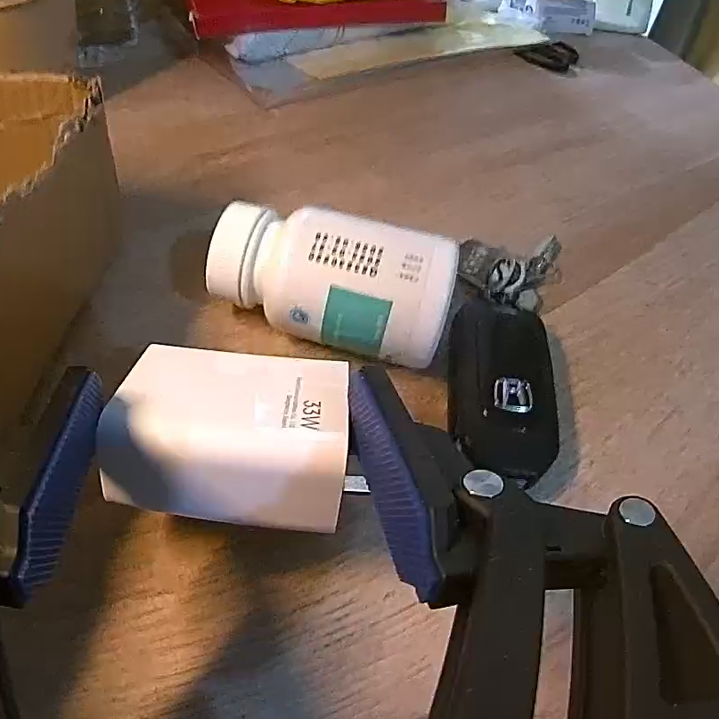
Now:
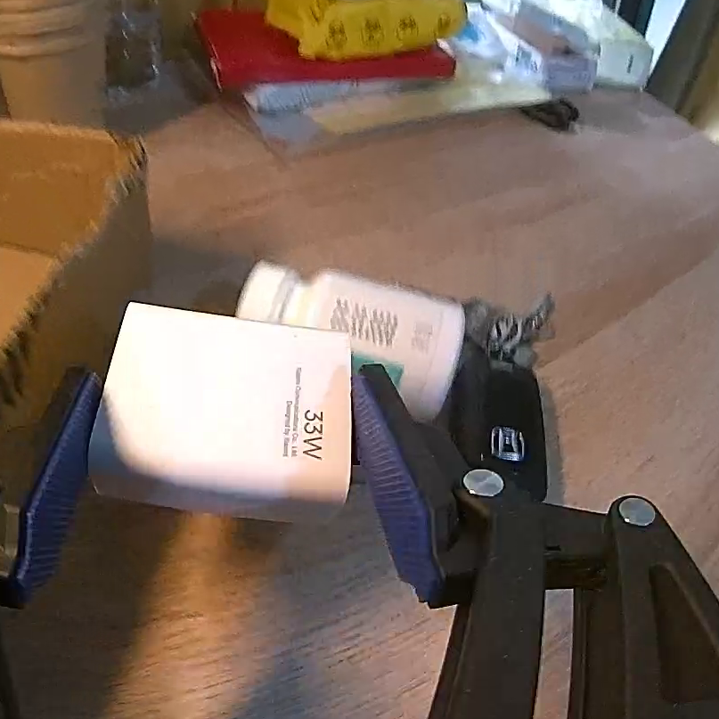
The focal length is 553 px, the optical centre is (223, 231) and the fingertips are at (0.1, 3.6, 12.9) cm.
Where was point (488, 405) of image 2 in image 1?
[491, 354]
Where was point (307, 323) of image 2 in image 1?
[282, 258]
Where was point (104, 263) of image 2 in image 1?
[56, 205]
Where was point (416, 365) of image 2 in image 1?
[405, 301]
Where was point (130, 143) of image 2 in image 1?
[86, 83]
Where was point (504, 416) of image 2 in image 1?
[508, 366]
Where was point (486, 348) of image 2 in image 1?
[486, 291]
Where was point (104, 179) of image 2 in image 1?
[60, 122]
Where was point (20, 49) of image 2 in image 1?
out of view
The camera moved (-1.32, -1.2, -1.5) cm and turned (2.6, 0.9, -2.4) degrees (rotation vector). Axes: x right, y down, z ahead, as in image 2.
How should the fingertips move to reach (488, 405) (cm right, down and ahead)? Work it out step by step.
In image 1: (491, 354)
Lens distortion: too large to triangulate
Estimated depth ≈ 17.1 cm
Right of the camera ≈ 9.3 cm
Down from the camera ≈ 6.1 cm
From the fingertips = (right, down, depth) - fingertips = (9.3, 6.1, 17.1) - (0.1, 3.6, 12.9) = (9.2, 2.5, 4.2) cm
Between the fingers? no
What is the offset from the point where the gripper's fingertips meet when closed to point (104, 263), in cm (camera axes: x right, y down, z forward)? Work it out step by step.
In image 1: (56, 205)
Lens distortion: small
With the camera's turn undone = (56, 205) rotated by (-2.6, -0.9, 2.4) degrees = (47, 223)
Parallax in x = 47 - 104 = -57 px
Pixels from centre = 47 - 223 = -176 px
Depth = (focal length × move right - pixels from centre × move ahead) / parallax = (553 × (-1.32) - (-176) × (-1.5)) / (-57) = (-729.96 - 264) / (-57) = -993.96 / (-57) = 17.4 cm
Right of the camera = (x - centre x) × depth / focal length = (104 - 223) × 17.4 / 553 = -3.7 cm
Down from the camera = (y - centre y) × depth / focal length = (263 - 231) × 17.4 / 553 = 1.0 cm
From the fingertips = (right, down, depth) - fingertips = (-3.7, 1.0, 17.4) - (0.1, 3.6, 12.9) = (-3.8, -2.6, 4.5) cm
Between the fingers? no
